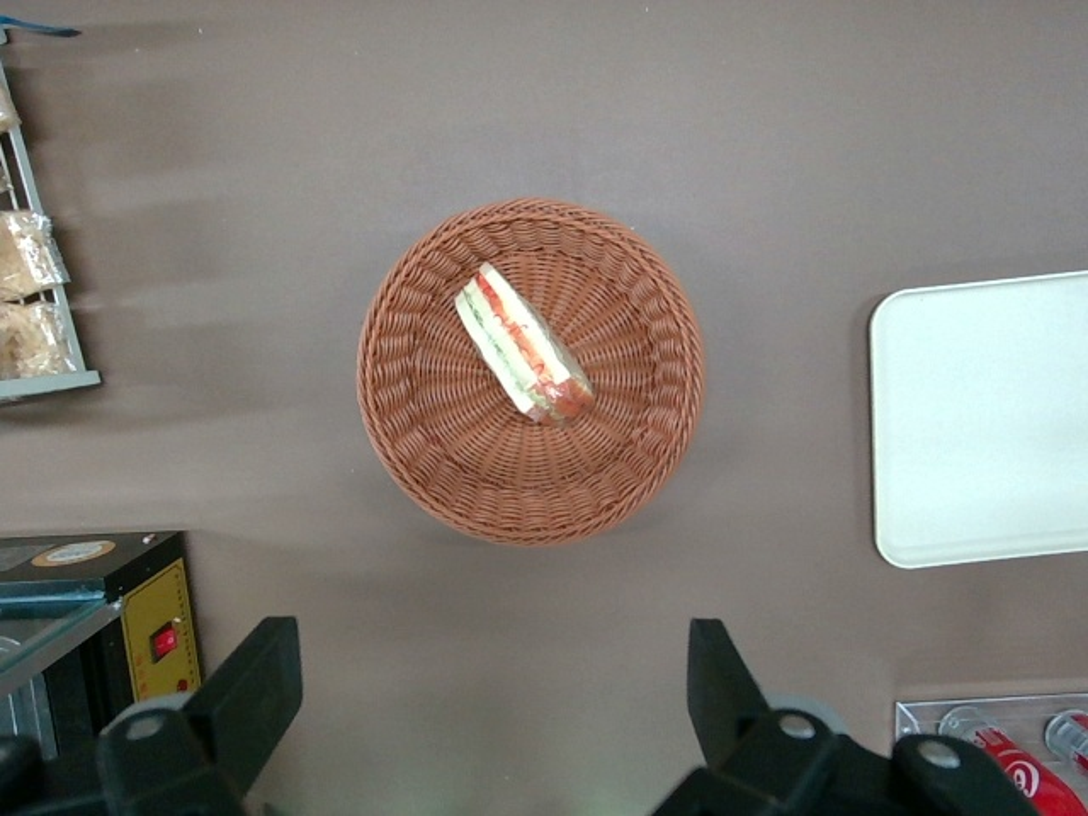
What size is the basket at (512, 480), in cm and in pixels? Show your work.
True size ≈ 29.1 cm
Edges: (409, 250), (653, 494)
Size in pixels = √((653 − 409)² + (494 − 250)²) = 345 px
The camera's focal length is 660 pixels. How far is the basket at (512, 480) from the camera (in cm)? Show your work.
Distance = focal length × true size ÷ size in pixels = 660 × 29.1 ÷ 345 = 55.7 cm
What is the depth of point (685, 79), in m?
0.570
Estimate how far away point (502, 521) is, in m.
0.589
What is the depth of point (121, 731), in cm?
10.2
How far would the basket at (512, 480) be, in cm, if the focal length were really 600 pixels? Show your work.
Distance = focal length × true size ÷ size in pixels = 600 × 29.1 ÷ 345 = 50.6 cm
